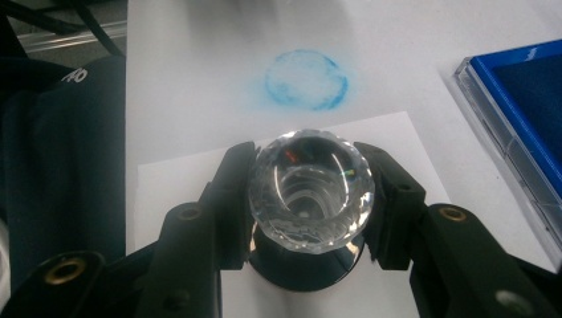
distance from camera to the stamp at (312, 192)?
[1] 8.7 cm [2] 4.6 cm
[1] 8.7 cm
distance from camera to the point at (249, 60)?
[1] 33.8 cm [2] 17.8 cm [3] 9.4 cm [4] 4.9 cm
[2] 17.8 cm
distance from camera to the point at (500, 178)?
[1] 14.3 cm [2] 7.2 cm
[1] 14.3 cm
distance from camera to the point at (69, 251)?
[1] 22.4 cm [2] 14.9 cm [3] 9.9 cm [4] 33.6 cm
[2] 14.9 cm
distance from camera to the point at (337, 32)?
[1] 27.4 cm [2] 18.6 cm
[2] 18.6 cm
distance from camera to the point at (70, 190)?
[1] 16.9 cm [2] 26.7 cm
[1] 16.9 cm
